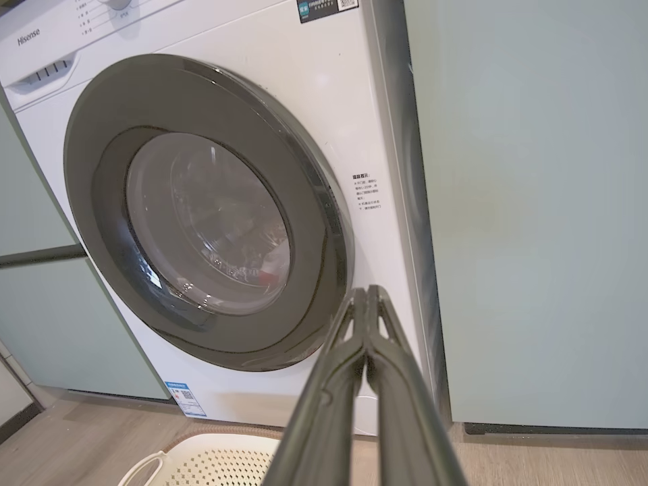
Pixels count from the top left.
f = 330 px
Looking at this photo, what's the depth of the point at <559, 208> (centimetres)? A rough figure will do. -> 36 centimetres
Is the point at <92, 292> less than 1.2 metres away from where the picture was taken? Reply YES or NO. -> YES
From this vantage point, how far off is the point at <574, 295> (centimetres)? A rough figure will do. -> 39 centimetres
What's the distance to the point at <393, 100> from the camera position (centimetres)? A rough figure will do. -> 38 centimetres
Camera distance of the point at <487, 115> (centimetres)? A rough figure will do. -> 34 centimetres
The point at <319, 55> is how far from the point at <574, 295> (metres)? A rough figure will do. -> 0.44 metres
